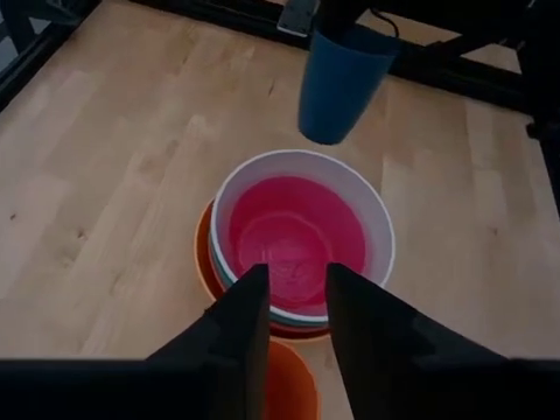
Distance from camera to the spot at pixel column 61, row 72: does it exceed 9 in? yes
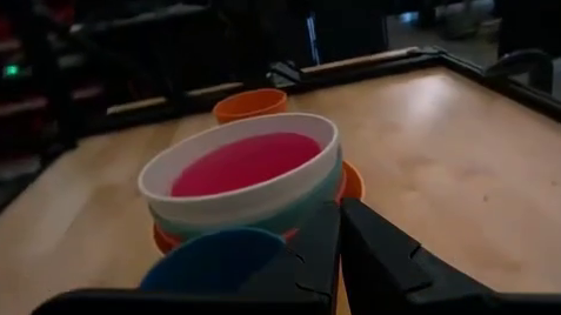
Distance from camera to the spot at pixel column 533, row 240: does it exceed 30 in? no
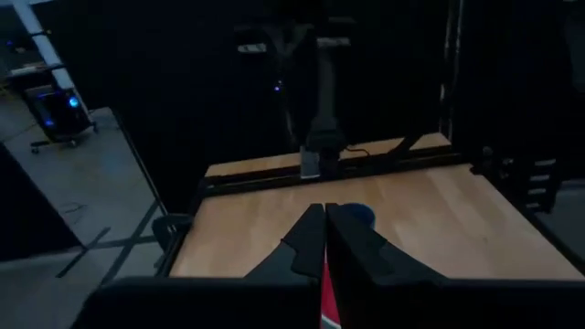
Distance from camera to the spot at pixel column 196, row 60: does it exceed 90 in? no
